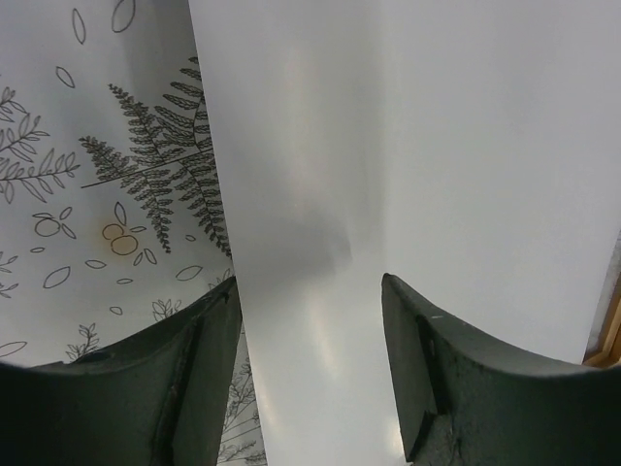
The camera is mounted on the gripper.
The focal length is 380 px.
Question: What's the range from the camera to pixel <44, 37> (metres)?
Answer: 0.108 m or so.

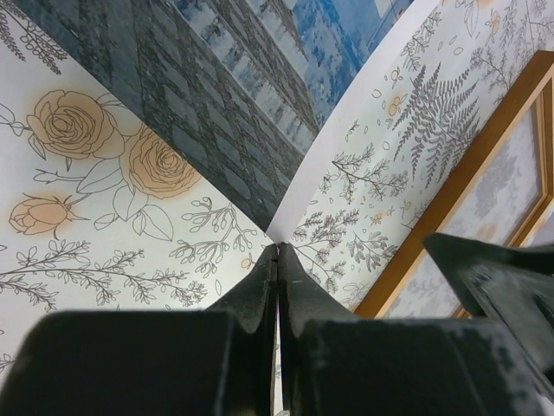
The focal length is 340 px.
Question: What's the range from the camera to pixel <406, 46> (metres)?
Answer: 0.221 m or so.

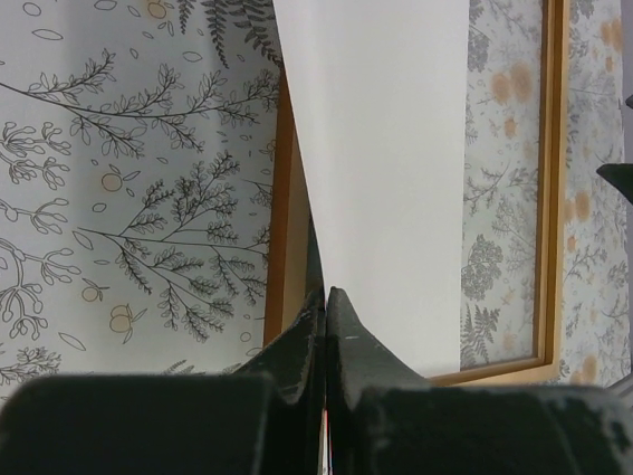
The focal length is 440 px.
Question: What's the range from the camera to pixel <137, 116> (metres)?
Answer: 0.225 m or so.

